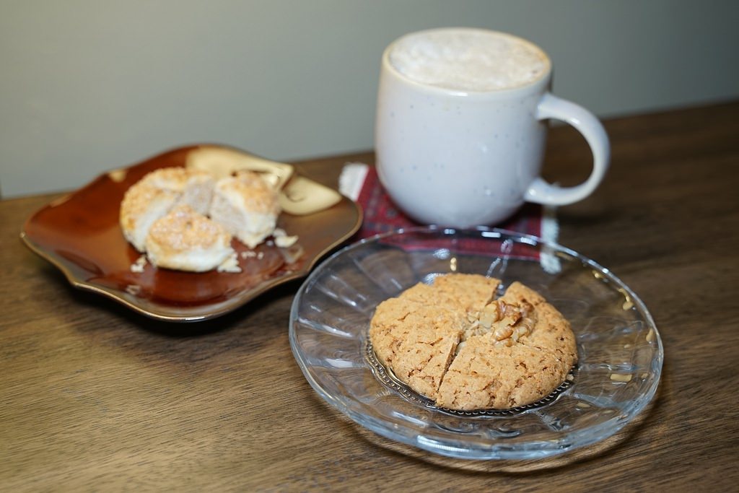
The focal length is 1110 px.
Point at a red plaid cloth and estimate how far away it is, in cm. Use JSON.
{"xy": [395, 219], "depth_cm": 60.7}
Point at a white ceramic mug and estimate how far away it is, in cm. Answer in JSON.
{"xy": [473, 128], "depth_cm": 53.9}
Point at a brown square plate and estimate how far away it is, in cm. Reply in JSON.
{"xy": [168, 290], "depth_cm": 52.5}
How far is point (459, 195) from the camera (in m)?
0.562
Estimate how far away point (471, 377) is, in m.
0.460
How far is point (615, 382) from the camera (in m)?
0.472
